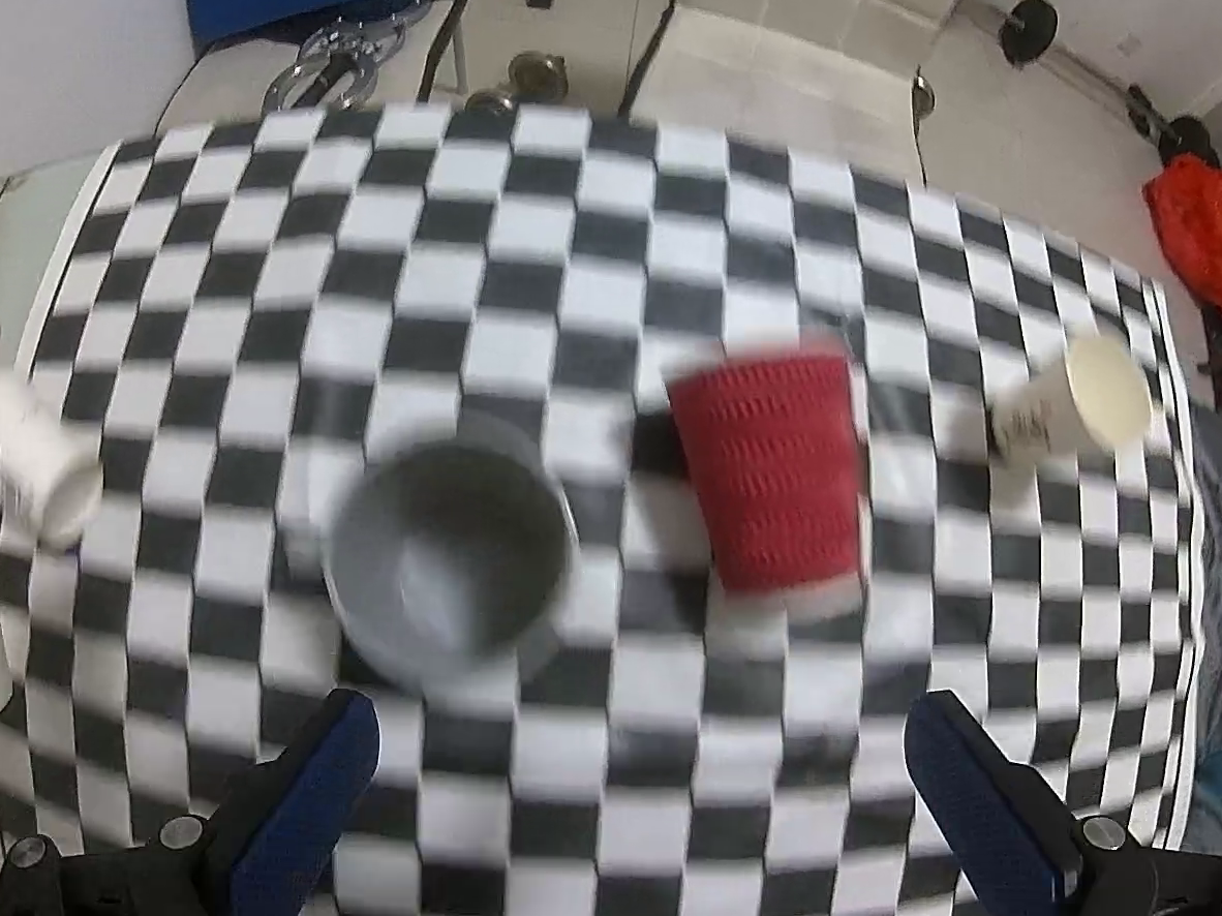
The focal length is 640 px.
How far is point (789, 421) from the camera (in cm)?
24.8
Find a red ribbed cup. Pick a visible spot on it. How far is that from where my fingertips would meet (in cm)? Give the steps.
Where the fingertips would meet: pixel (645, 690), depth ≈ 12.9 cm
Red ribbed cup: pixel (776, 471), depth ≈ 25.2 cm
Forward = object depth - fingertip depth = 25.2 - 12.9 = 12.3 cm
Right of the fingertips ≈ 5.4 cm
Down from the fingertips ≈ -5.3 cm
Total distance = sqrt(forward^2 + right^2 + down^2) = sqrt(12.3^2 + 5.4^2 + (-5.3)^2) = 14.4 cm
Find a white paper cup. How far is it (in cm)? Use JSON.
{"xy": [1067, 414], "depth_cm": 27.9}
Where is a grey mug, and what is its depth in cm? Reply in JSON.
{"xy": [449, 556], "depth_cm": 26.2}
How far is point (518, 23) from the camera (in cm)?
120.4
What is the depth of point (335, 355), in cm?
30.1
